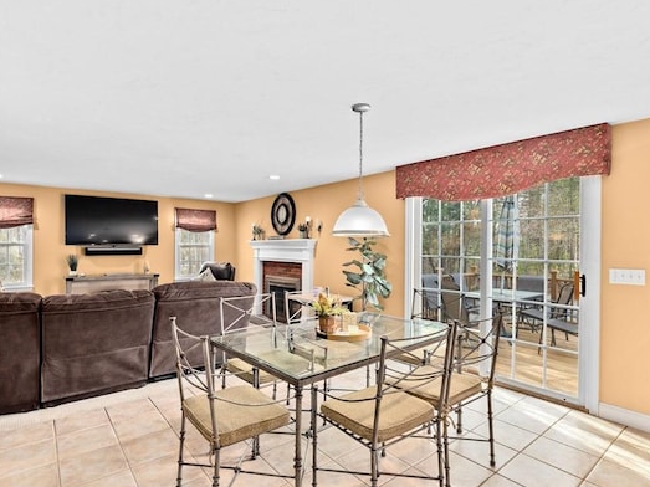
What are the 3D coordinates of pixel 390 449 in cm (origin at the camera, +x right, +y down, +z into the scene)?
(45, 142, 255)

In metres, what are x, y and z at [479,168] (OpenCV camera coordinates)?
(1.53, -0.75, 3.77)

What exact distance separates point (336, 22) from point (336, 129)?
1.50m

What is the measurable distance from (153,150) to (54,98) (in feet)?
4.65

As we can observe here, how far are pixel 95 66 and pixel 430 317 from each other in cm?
390

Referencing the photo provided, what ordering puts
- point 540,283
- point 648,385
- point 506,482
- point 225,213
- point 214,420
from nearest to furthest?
point 214,420 < point 506,482 < point 648,385 < point 540,283 < point 225,213

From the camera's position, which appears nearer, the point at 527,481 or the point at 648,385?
the point at 527,481

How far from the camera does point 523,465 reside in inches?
93.7

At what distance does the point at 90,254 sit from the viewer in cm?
650

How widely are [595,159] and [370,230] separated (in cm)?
192

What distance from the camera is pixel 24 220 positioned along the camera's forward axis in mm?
5848

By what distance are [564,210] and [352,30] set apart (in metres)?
2.69

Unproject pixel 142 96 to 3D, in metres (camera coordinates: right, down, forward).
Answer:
(-1.24, -1.00, 2.45)

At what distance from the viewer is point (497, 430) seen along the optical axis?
2.82 meters

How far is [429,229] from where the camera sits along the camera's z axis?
444cm

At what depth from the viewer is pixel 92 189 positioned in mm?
6392

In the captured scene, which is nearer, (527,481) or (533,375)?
(527,481)

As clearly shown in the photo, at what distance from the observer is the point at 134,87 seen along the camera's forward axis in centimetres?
231

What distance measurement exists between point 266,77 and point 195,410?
1946 mm

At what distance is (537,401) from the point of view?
3351 millimetres

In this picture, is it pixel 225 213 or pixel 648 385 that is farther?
pixel 225 213

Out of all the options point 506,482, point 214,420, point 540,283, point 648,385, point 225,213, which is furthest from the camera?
point 225,213

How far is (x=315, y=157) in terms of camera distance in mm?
4093
